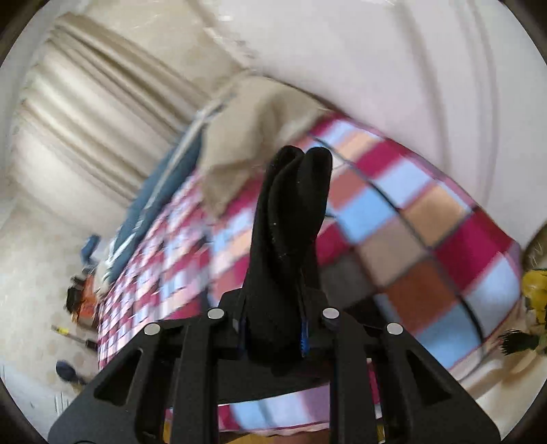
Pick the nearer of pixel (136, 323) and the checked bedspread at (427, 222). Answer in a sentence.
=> The checked bedspread at (427, 222) is closer.
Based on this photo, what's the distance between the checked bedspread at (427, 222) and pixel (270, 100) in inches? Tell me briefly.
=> Estimated: 14.6 inches.
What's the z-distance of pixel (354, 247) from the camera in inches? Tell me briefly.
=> 9.6 inches from the camera.
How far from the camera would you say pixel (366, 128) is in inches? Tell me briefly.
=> 12.6 inches from the camera.
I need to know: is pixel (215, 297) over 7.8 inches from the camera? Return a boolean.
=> true
